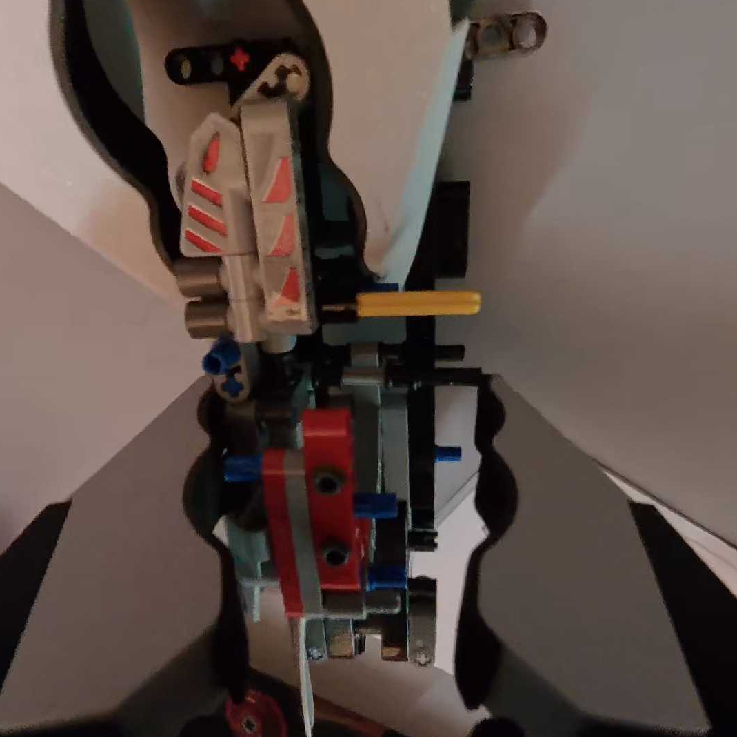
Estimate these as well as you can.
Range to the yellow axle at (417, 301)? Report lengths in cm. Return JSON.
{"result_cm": 11.2}
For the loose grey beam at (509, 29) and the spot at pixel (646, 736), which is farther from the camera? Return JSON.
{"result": "loose grey beam at (509, 29)"}
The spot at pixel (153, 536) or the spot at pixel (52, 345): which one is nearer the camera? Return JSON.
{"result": "spot at pixel (153, 536)"}
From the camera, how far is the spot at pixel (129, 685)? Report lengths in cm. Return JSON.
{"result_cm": 5.9}
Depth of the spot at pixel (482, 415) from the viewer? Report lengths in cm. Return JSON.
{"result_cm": 12.5}
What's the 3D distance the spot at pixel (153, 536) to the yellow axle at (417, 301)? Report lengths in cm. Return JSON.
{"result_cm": 6.5}
